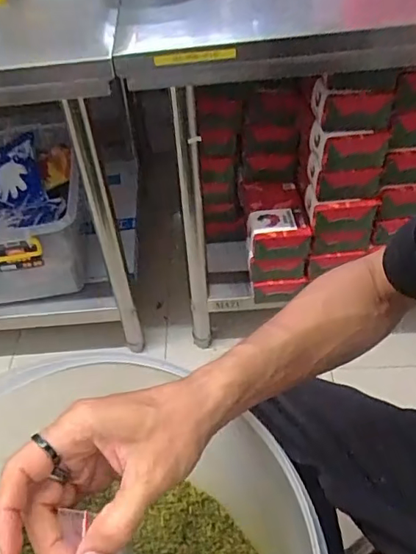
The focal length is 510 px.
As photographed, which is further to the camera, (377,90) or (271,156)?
(271,156)

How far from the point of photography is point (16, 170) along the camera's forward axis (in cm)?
121.8

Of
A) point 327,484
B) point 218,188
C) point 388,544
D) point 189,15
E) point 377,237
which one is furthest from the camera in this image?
point 218,188

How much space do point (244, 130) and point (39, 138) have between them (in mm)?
614

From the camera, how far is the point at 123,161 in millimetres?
1418

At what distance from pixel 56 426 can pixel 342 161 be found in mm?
774

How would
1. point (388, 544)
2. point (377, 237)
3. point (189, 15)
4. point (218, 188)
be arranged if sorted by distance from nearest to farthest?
point (388, 544) < point (189, 15) < point (377, 237) < point (218, 188)

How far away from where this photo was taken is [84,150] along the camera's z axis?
86.2 centimetres

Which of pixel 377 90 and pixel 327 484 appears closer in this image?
pixel 327 484

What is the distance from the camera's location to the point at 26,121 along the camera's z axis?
4.108ft

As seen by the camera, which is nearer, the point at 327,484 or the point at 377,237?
the point at 327,484

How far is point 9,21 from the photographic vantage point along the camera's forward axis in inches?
32.83

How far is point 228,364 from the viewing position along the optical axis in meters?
0.311

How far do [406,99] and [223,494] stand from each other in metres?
0.698

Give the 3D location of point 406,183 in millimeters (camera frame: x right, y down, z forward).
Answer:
(358, -170, 950)

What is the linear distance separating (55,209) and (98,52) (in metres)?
0.449

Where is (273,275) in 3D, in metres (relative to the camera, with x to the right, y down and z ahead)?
(0.136, -0.003, 1.079)

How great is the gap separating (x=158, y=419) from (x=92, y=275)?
970 millimetres

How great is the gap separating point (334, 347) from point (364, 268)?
74 millimetres

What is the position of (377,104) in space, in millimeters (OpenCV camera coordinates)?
(278, -283, 860)

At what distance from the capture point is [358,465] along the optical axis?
56.8 cm

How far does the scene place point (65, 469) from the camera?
26.7 cm

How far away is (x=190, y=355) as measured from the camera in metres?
1.299
